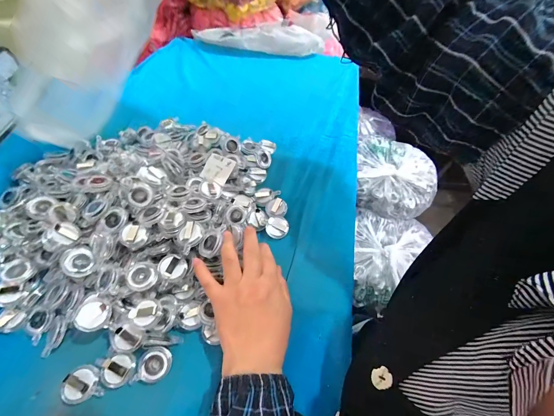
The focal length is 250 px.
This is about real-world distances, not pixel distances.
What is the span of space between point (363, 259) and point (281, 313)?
0.399 metres

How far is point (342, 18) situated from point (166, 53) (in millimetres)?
585

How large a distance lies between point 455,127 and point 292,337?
0.849ft

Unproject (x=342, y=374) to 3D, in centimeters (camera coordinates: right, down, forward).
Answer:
(6.9, 17.6, 26.3)

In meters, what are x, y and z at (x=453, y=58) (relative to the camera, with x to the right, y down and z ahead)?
(0.131, -0.112, 0.185)

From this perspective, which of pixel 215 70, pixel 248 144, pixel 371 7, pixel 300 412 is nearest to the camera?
pixel 371 7

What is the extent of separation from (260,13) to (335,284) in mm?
808

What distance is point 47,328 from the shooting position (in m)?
0.276

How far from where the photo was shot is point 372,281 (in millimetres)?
575

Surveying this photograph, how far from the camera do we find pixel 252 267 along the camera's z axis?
0.270m

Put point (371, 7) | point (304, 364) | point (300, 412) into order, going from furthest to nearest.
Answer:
point (304, 364) → point (300, 412) → point (371, 7)

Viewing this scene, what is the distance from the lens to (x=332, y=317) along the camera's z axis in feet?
0.977

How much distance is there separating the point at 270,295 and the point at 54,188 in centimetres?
32.3

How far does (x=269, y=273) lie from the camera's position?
0.274m

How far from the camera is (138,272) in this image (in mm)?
281

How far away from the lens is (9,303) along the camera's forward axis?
279 mm

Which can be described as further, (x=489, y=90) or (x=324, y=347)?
(x=324, y=347)

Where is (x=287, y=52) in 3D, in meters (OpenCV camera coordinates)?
(0.026, -0.397, 0.633)

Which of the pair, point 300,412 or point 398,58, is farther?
point 300,412

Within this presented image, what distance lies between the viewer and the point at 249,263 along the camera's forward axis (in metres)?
0.271

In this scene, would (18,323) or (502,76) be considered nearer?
(502,76)

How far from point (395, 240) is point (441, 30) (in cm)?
51.8

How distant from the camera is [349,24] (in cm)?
22.1
